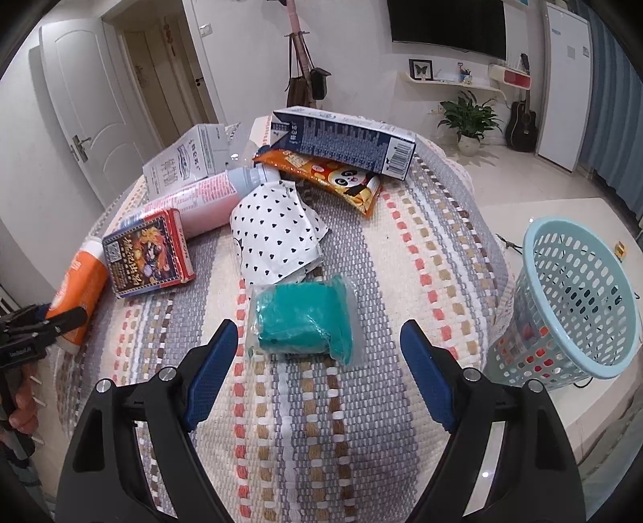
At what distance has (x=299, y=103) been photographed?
47.64 inches

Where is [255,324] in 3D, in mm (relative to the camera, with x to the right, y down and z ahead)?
(-36, 35, 131)

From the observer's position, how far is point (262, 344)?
4.95 inches

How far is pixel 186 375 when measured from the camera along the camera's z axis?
6.9 cm

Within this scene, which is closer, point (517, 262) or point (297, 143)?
point (297, 143)

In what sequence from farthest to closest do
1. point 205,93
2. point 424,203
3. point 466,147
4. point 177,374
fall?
point 205,93 > point 466,147 > point 424,203 > point 177,374

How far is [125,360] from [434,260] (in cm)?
25.7

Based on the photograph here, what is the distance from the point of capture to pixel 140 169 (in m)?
1.445

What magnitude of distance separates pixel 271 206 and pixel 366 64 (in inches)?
67.62

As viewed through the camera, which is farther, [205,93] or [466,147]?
[205,93]

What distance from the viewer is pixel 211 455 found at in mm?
101

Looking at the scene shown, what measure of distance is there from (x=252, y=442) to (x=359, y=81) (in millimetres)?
1855

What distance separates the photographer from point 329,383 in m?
0.125

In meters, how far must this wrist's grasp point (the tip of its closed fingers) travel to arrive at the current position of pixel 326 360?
0.020

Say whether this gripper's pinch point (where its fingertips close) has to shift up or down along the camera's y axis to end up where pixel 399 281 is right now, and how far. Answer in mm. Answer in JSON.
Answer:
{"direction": "up", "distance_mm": 23}

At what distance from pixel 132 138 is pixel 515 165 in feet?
9.974

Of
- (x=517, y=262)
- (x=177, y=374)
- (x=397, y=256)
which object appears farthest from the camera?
(x=517, y=262)

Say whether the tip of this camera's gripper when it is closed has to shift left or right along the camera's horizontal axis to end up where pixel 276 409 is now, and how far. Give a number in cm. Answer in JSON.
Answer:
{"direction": "left", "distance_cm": 2.6}

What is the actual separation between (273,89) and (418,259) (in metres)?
1.710

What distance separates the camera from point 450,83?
1.260 m

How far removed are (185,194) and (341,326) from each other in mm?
172

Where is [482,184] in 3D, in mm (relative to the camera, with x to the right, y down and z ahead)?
(1058, -508, 1316)

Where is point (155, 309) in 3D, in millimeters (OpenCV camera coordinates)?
(-142, 41, 175)

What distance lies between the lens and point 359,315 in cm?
14.8

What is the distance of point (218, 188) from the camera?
0.190 m

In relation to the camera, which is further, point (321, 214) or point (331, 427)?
point (321, 214)

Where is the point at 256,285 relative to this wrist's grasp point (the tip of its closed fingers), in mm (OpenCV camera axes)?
(-44, -20, 34)
